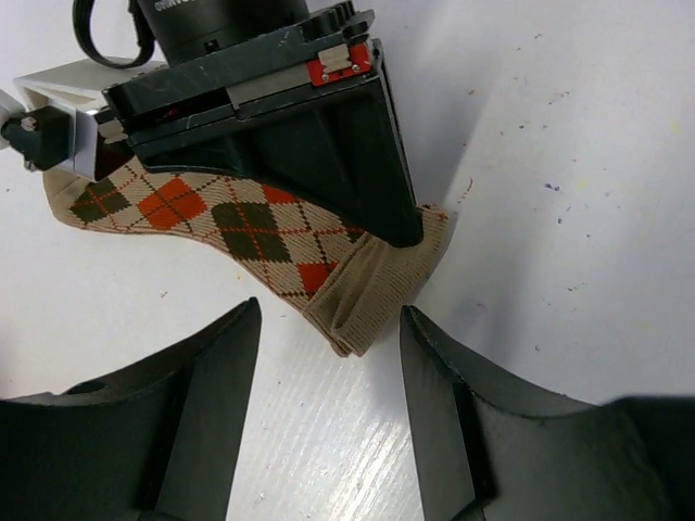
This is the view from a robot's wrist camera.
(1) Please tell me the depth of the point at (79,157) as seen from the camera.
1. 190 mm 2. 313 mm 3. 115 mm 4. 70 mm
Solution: 1.
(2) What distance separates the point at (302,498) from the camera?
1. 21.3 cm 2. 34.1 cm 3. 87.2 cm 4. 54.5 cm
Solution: 1.
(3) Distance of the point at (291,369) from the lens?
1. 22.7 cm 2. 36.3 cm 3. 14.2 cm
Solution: 1.
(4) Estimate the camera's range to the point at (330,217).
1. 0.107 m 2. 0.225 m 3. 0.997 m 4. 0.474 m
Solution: 2.
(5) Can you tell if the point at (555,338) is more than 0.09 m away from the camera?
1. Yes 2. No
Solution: 1.
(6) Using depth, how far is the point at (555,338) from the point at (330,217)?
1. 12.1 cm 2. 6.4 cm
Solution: 1.
